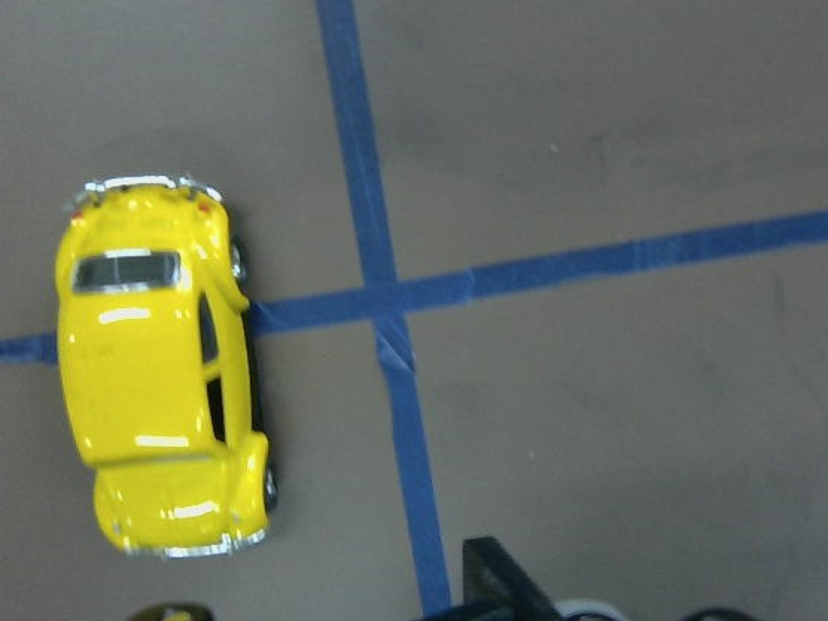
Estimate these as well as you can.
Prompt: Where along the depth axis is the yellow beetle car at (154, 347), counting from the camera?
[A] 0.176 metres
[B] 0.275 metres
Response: [A]

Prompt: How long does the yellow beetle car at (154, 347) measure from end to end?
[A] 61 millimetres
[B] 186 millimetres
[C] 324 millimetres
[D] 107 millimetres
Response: [D]

